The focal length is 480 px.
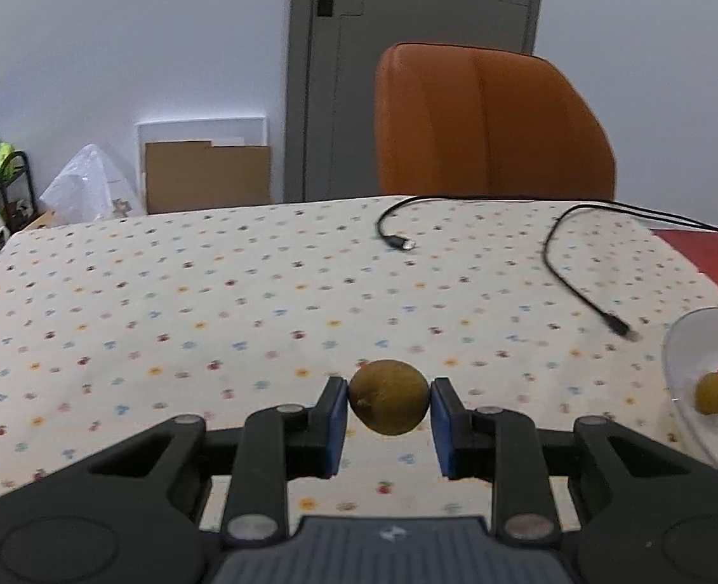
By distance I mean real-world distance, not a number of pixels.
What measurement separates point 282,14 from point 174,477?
5.190 ft

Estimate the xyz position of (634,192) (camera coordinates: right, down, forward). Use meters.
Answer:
(0.755, -0.272, 1.120)

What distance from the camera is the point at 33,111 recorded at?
130.3 cm

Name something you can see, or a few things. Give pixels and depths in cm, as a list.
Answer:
- brown kiwi-like fruit (388, 397): 14.1 cm
- bench (206, 311): 31.1 cm
- orange chair (492, 125): 65.1 cm

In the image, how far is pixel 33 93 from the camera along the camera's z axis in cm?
126.9

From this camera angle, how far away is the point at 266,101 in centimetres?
148.6

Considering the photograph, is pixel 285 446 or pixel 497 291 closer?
pixel 285 446

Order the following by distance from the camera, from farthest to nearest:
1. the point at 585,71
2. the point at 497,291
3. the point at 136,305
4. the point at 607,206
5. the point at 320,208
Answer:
the point at 585,71, the point at 607,206, the point at 320,208, the point at 497,291, the point at 136,305

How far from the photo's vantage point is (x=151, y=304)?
314 mm

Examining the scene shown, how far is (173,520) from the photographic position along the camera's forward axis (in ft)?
0.196

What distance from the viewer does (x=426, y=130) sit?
538 mm

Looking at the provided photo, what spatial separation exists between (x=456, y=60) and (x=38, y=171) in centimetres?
156.6

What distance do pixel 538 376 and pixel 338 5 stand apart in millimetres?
1460

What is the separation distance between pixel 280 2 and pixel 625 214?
1301 mm

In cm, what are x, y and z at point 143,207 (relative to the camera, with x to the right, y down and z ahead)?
(-75.2, -28.6, 150.6)

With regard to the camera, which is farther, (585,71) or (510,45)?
(510,45)

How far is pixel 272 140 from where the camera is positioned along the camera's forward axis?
5.129ft

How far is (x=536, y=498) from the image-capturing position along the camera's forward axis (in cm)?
6.6
